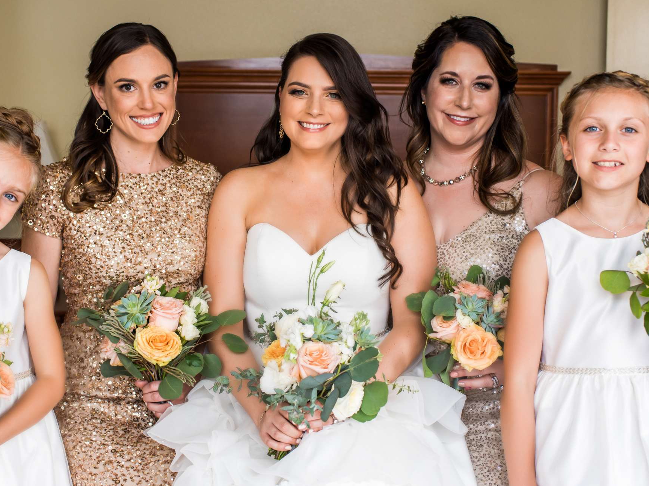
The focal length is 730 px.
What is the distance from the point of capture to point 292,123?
2.72m

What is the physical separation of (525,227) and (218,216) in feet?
3.95

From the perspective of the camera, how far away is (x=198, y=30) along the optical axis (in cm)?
499

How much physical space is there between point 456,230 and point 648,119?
88 cm

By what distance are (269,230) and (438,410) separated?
90 centimetres

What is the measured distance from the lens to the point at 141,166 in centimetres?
295

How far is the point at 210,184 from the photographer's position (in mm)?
3011

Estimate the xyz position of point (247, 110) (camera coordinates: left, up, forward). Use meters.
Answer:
(0.49, 0.84, 4.69)

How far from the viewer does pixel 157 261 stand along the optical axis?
282cm

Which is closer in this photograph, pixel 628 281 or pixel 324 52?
pixel 628 281

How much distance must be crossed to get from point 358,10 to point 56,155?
7.39 feet

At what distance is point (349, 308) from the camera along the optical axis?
2713 mm

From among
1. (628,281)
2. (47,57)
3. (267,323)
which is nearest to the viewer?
(628,281)

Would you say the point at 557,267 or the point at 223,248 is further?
the point at 223,248

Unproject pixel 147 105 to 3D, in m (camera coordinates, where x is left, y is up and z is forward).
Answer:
(0.66, 0.52, 2.79)

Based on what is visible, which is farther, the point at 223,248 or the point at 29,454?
the point at 223,248

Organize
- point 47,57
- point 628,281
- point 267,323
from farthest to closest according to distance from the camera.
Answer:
point 47,57
point 267,323
point 628,281

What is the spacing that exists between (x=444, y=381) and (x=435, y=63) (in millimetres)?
1332

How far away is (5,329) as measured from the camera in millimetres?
2128

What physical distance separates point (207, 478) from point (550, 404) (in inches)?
41.0

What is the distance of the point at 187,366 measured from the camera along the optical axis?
242cm

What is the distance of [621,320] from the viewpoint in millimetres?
2166

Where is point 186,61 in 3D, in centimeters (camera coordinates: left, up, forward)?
(87, 115, 470)
